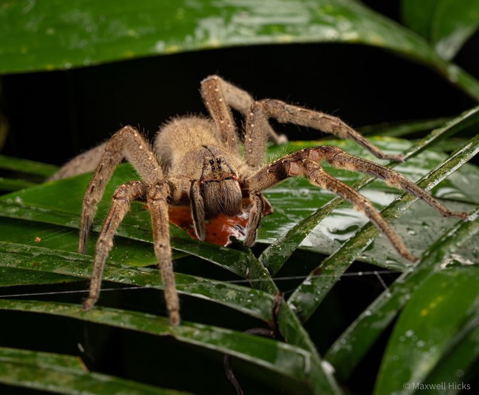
The hairy spider at (x=220, y=174) has a width of 10.5 cm.
From the viewpoint of this photo, the hairy spider at (x=220, y=174) is 23.3 cm away.
